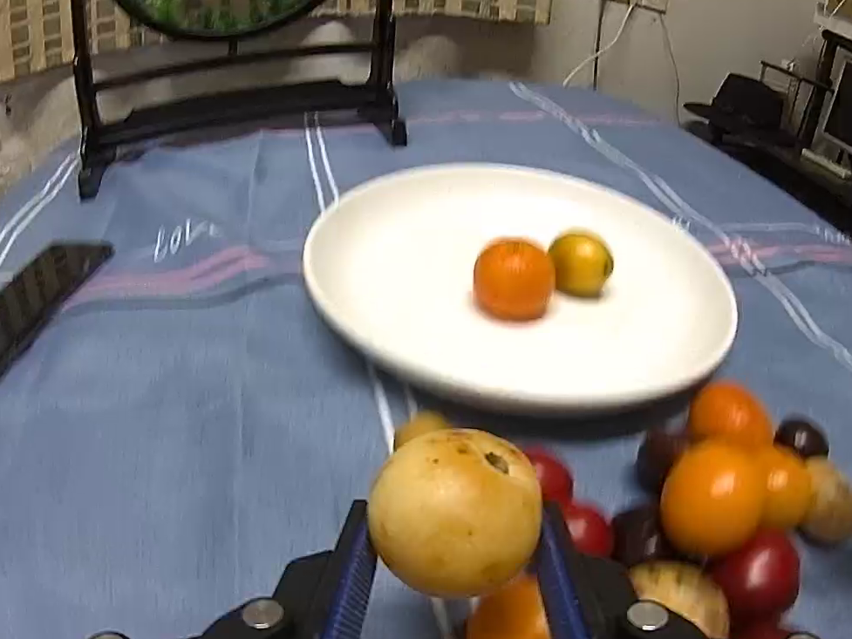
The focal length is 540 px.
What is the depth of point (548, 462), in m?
0.199
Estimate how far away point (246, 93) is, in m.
0.498
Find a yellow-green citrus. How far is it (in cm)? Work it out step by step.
Location: (580, 262)
Edges: (580, 231), (580, 298)
Apparent span = 298 - 231 = 67 px
Actual span ≈ 4.0 cm
Distance = focal length · actual span / apparent span = 540 · 4.0 / 67 = 32.2 cm
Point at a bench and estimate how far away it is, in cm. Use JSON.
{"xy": [122, 452], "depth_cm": 20.8}
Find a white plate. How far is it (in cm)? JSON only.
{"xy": [419, 278], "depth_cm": 32.1}
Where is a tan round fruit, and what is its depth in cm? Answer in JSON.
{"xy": [455, 513], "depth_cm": 9.6}
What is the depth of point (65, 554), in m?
0.166
